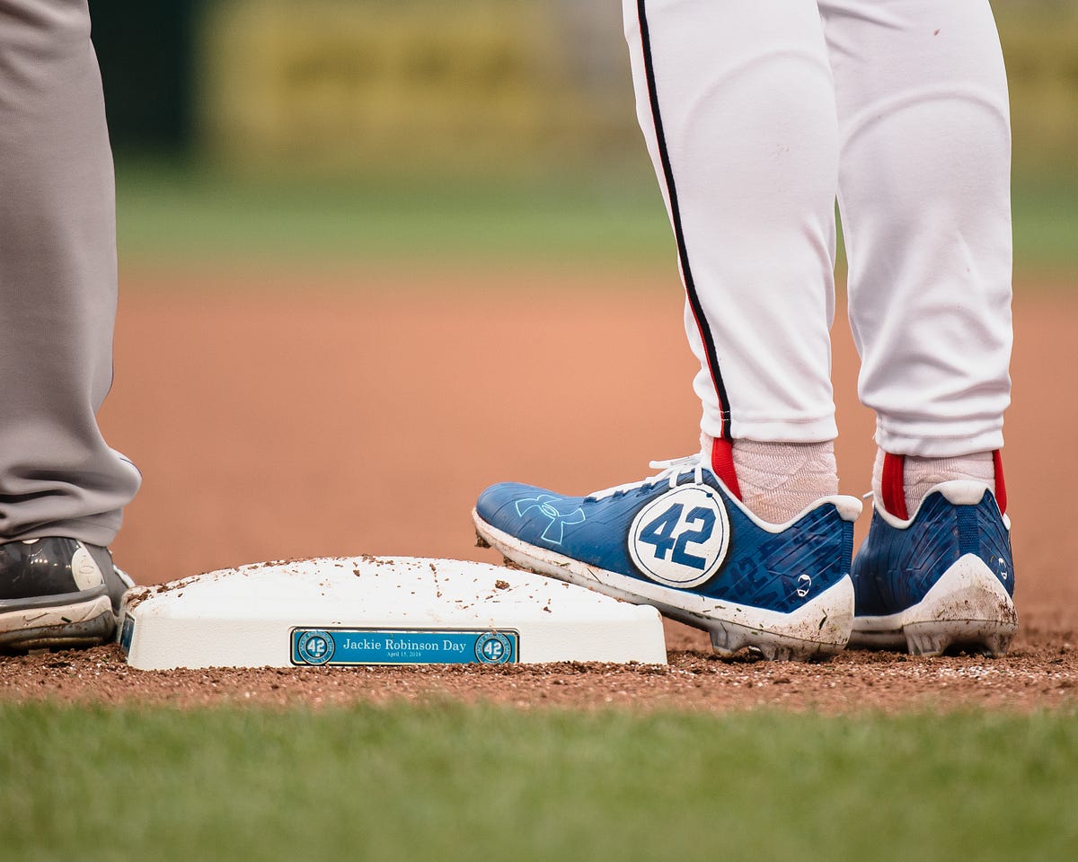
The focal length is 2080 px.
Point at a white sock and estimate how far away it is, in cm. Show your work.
Position in the image: (782, 476)
Edges: (704, 451), (837, 478)
Span in pixels = √((837 − 704)² + (478 − 451)²) = 136 px
Actual span ≈ 9.7 cm
Depth = focal length × actual span ÷ span in pixels = 2080 × 9.7 ÷ 136 = 148.4 cm
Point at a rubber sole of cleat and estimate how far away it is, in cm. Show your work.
Position in the image: (702, 612)
Edges: (479, 534), (844, 641)
Span in pixels = √((844 − 479)² + (641 − 534)²) = 380 px
Actual span ≈ 27.4 cm
Depth = focal length × actual span ÷ span in pixels = 2080 × 27.4 ÷ 380 = 150.0 cm
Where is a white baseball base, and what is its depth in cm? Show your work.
Position in the image: (378, 616)
Edges: (119, 616), (658, 620)
Span in pixels = √((658 − 119)² + (620 − 616)²) = 539 px
Actual span ≈ 38.5 cm
Depth = focal length × actual span ÷ span in pixels = 2080 × 38.5 ÷ 539 = 148.6 cm
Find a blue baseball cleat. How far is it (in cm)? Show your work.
Position in the image: (690, 556)
Edges: (476, 505), (852, 594)
Span in pixels = √((852 − 476)² + (594 − 505)²) = 386 px
Actual span ≈ 27.8 cm
Depth = focal length × actual span ÷ span in pixels = 2080 × 27.8 ÷ 386 = 149.8 cm
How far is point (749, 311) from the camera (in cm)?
145.7
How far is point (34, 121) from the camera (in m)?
1.59
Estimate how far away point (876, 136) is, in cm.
155.3
